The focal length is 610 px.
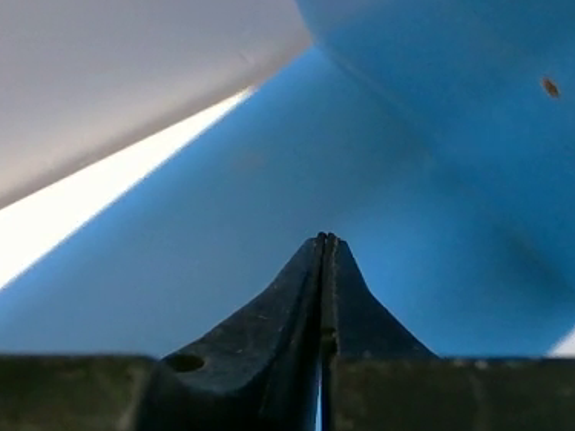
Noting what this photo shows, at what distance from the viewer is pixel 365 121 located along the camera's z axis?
0.990 ft

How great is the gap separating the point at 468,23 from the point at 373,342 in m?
0.11

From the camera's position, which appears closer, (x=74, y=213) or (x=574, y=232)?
(x=574, y=232)

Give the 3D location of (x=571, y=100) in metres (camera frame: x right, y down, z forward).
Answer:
(0.071, -0.029, 0.143)

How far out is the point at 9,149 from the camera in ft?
1.08

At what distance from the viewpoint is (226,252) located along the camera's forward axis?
0.973 ft

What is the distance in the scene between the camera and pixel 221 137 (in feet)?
1.07

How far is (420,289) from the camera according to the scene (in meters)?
0.26

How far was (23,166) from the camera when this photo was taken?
0.34 metres

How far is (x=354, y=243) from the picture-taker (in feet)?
0.91

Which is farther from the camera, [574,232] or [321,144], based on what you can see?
[321,144]

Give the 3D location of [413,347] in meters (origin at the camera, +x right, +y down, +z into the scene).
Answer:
(0.017, 0.018, 0.083)

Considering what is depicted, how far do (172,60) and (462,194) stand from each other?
16.1 cm

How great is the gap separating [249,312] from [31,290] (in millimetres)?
258

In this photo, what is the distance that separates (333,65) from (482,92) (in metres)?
0.14

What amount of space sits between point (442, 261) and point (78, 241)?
188 mm

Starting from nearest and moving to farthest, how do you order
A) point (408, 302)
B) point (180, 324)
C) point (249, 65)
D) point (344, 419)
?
point (344, 419), point (408, 302), point (180, 324), point (249, 65)

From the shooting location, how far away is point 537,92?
15.5cm

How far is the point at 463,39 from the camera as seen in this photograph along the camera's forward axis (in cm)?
17.2

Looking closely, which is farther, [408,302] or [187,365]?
[408,302]

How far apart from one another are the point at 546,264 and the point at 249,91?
0.18 meters

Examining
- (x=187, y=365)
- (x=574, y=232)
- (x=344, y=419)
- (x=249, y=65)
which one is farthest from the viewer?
(x=249, y=65)

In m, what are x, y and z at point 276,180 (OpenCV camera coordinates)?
(-0.005, -0.018, 0.304)
